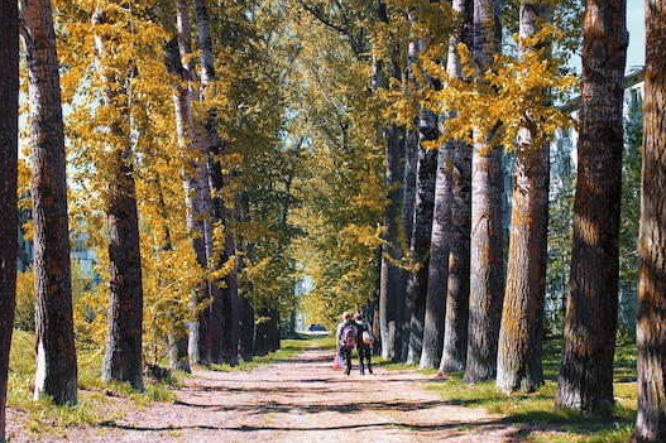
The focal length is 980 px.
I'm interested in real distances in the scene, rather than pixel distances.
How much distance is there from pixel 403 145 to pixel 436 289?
1673 centimetres

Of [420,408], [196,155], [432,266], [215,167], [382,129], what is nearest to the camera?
[420,408]

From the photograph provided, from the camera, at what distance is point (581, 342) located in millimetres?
12024

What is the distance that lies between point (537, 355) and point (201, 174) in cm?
1287

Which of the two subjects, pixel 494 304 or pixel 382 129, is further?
pixel 382 129

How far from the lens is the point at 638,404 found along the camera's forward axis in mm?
9496

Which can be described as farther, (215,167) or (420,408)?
(215,167)

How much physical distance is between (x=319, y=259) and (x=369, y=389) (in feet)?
123

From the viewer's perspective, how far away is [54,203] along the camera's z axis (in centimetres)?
1297

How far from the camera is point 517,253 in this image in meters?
15.0

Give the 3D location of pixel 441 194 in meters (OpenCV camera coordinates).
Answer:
(2.59, -0.63, 23.32)

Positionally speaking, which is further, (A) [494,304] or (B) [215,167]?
(B) [215,167]

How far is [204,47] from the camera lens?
27.8 metres

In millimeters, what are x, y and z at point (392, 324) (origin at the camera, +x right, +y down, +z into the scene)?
(2008, 3504, 33067)

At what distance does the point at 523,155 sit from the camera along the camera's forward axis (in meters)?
15.0

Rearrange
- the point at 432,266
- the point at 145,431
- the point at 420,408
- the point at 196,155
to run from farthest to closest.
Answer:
1. the point at 432,266
2. the point at 196,155
3. the point at 420,408
4. the point at 145,431

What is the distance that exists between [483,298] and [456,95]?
509 cm

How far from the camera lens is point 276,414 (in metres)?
15.5

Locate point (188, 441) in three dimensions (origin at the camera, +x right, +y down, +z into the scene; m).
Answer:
(-1.79, 2.73, 12.10)

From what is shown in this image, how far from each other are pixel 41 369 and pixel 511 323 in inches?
278

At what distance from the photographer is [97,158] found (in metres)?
16.0

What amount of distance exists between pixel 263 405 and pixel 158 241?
17.3ft

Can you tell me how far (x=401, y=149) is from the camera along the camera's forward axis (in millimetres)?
40128
